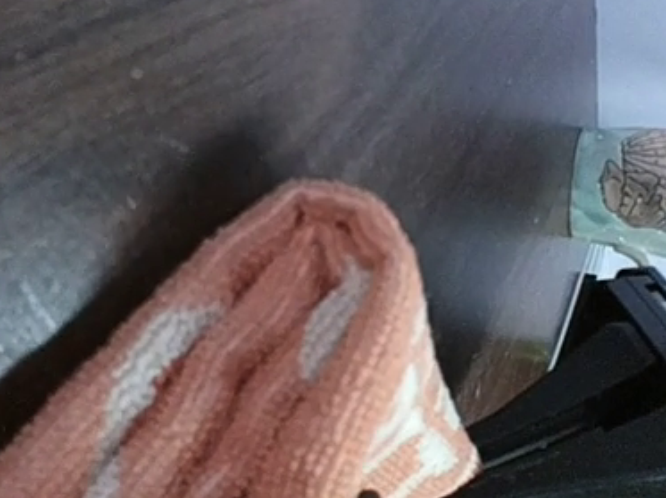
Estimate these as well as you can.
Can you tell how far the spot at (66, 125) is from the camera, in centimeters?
6.2
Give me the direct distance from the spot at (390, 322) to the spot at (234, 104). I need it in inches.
1.5
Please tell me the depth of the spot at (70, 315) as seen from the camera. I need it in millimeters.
67
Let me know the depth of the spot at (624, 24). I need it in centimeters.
42.1
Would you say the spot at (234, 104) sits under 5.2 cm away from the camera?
No.
